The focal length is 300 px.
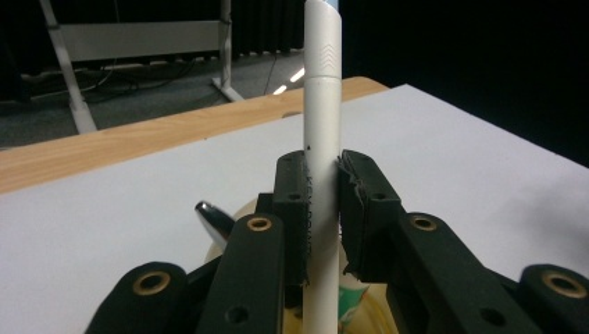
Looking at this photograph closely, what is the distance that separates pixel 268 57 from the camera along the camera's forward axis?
2465 mm

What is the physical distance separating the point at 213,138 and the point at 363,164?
268mm

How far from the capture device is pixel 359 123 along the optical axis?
0.41 meters

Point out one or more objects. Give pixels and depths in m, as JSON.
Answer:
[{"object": "white pen", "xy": [322, 139], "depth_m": 0.097}]

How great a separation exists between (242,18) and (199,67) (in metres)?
0.49

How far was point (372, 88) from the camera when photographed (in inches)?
22.63

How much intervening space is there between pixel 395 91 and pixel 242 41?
6.702 feet

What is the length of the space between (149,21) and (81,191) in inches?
66.26

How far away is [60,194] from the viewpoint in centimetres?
24.0

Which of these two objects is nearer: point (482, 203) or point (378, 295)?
point (378, 295)

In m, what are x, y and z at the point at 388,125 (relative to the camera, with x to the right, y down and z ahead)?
(0.130, -0.058, 0.419)

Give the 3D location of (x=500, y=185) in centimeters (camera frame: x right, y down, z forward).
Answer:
(23.6, 2.1, 34.3)

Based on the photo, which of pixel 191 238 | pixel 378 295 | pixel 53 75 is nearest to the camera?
pixel 378 295

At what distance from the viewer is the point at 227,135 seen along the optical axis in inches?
13.47

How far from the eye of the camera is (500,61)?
30.18 inches

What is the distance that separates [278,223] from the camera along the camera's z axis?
72 mm

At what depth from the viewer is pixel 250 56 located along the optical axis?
2439mm

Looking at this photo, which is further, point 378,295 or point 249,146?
point 249,146
